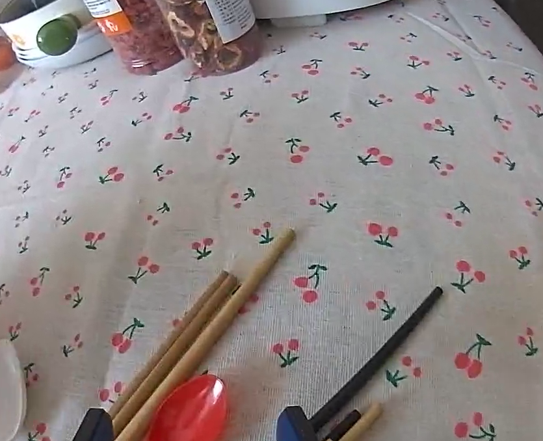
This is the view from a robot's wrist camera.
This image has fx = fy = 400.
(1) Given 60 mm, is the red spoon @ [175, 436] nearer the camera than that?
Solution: no
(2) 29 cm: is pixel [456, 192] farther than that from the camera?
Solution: no
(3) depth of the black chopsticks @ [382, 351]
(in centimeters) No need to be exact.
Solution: 14 cm
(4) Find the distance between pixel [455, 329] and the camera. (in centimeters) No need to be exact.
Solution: 15 cm
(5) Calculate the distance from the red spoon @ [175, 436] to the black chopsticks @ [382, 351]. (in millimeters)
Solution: 87 mm
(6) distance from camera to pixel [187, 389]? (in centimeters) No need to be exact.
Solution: 14 cm
